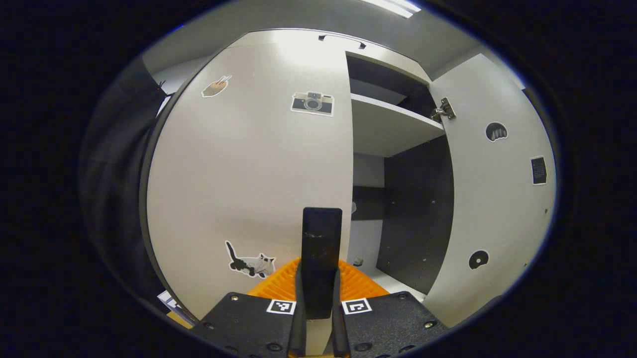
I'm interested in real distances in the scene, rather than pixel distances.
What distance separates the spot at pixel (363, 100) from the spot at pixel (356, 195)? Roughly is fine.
14 inches or so.
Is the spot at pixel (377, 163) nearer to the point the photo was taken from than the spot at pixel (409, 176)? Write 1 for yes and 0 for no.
0
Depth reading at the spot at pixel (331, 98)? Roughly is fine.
Maybe 7 inches.
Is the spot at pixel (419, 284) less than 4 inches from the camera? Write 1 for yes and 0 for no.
0
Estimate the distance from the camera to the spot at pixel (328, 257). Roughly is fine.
The spot at pixel (328, 257) sits about 5 inches away.
